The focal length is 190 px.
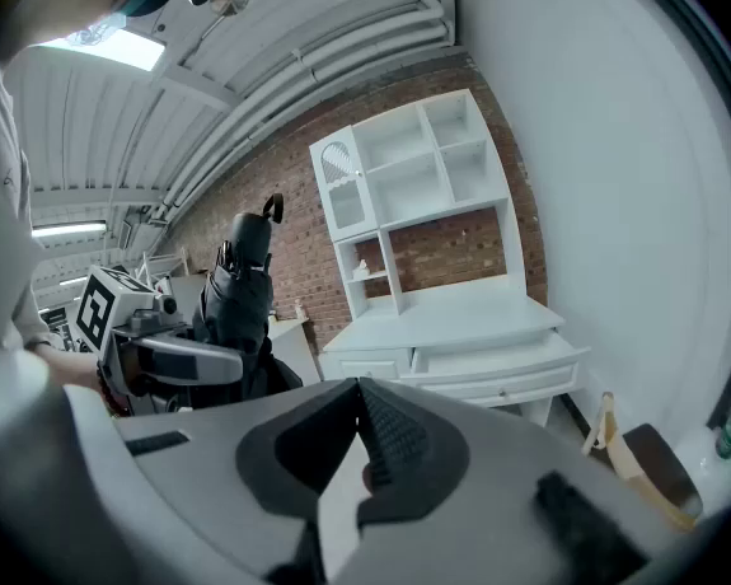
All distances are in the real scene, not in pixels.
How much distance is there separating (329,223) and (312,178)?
658mm

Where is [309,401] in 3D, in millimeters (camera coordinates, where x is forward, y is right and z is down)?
(81, -25, 51)

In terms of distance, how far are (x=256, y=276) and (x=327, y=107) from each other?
192.3 centimetres

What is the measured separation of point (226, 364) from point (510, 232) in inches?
48.74

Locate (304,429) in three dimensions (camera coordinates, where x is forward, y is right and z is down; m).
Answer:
(0.065, -0.023, 0.054)

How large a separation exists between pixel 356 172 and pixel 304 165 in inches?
30.17

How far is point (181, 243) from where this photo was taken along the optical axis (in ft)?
7.605

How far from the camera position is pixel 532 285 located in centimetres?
111.4

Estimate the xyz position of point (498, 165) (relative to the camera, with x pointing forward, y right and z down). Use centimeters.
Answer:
(75.7, 69.5, -63.7)

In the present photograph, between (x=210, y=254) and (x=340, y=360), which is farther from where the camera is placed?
(x=210, y=254)

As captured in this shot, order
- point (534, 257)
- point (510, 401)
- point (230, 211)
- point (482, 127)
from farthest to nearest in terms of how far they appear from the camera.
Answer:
point (230, 211), point (534, 257), point (482, 127), point (510, 401)

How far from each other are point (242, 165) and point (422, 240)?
206.7cm

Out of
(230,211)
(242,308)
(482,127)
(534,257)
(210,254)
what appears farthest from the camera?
(210,254)

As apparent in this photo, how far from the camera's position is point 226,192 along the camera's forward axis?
1.771m

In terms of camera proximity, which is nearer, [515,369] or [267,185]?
[515,369]

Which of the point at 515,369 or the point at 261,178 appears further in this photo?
the point at 261,178

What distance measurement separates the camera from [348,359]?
2.867 feet

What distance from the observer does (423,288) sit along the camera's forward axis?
135.9 cm

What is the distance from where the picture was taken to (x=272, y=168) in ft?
4.984

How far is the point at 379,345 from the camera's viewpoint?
81.8 centimetres

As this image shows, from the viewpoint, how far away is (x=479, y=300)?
1013mm

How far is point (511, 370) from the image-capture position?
47.4cm

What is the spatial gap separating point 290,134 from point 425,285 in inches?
71.67
